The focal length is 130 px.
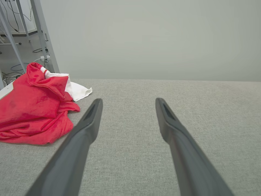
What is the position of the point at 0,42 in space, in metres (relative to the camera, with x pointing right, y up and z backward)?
(-2.095, 0.884, -1.920)

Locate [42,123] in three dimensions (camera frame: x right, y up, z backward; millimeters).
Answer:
(-171, -50, -248)

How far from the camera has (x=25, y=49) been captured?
1.757 meters

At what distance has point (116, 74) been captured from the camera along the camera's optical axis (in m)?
0.699

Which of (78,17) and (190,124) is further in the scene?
(78,17)

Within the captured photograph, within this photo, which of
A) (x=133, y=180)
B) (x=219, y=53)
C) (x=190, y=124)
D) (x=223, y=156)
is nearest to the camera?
(x=133, y=180)

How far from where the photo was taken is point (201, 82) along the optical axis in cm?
46.9

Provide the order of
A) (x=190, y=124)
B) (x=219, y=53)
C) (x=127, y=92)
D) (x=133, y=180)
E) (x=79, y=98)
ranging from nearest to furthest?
(x=133, y=180)
(x=190, y=124)
(x=79, y=98)
(x=127, y=92)
(x=219, y=53)

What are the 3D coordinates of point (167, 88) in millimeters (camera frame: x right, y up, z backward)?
(113, 28, -412)

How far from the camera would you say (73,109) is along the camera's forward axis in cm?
29.9

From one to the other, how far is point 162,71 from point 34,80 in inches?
21.87

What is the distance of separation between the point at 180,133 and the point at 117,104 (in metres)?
0.268

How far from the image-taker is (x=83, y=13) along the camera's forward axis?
0.527 metres

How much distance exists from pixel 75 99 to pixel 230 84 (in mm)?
508

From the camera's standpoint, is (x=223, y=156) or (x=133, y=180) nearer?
(x=133, y=180)

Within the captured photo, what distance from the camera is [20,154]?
0.728 feet

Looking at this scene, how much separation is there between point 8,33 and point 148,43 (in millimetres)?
1190

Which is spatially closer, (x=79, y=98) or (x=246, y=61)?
(x=79, y=98)

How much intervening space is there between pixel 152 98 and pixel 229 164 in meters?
0.203

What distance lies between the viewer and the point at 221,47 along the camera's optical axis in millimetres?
594

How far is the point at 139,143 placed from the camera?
0.821 feet

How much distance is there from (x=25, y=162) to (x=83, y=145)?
0.224 meters

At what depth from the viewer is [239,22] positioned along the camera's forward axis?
528mm
